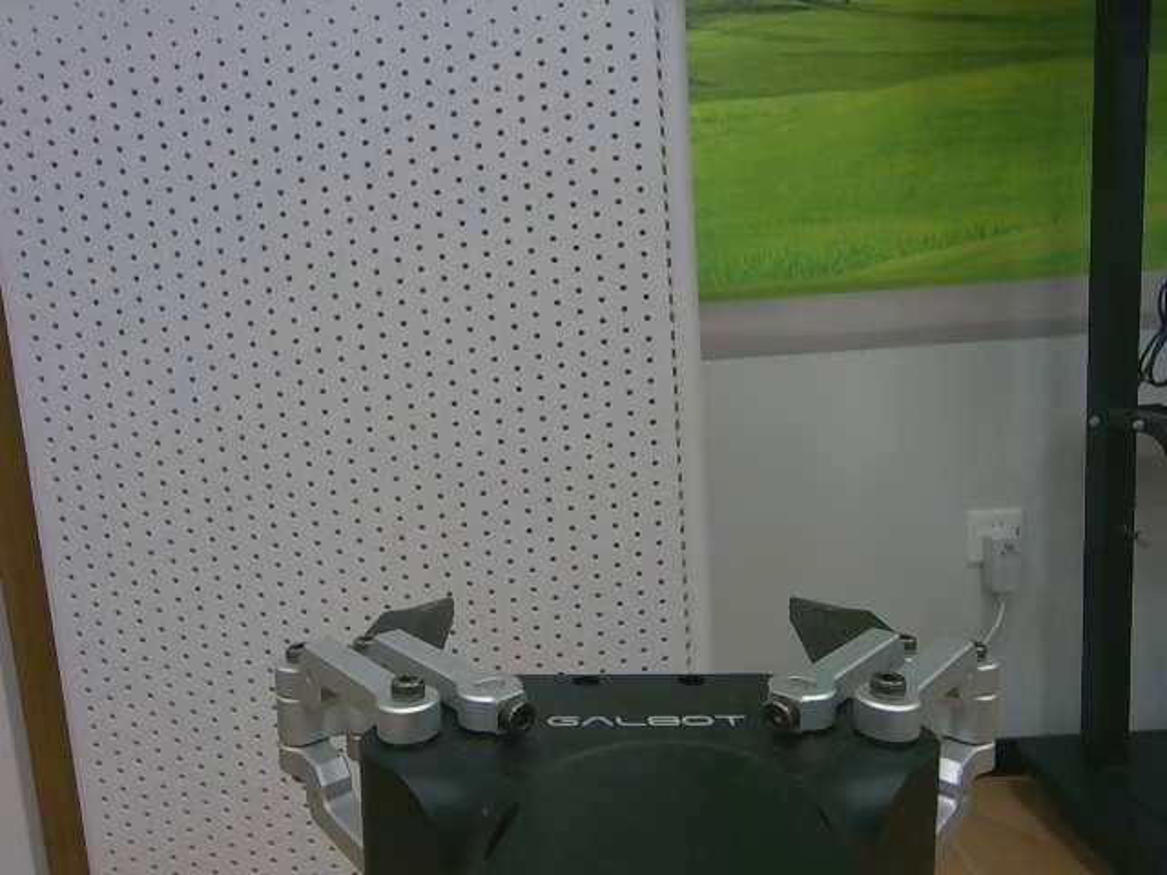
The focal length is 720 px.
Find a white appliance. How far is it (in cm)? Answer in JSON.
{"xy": [349, 365], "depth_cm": 55.9}
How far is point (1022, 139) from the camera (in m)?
1.020
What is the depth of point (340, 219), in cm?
54.5
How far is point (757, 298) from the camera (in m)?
1.060
